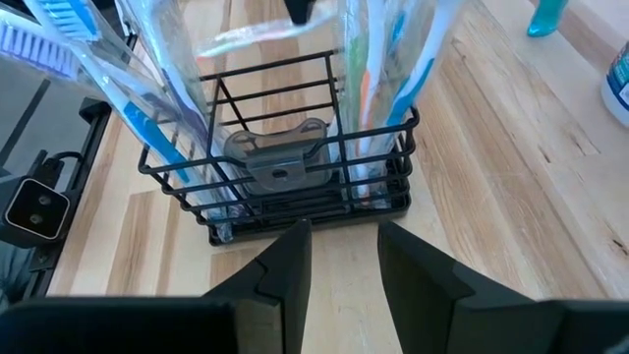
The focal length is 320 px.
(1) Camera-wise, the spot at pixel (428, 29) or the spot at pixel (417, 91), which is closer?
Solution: spot at pixel (428, 29)
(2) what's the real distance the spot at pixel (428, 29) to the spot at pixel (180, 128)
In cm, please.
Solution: 13.1
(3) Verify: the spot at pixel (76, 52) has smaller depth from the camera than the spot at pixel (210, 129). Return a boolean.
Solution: True
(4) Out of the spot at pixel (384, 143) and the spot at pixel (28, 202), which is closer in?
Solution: spot at pixel (384, 143)
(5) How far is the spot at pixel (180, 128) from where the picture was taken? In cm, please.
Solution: 17.3
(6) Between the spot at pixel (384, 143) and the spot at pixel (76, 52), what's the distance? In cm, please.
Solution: 14.7
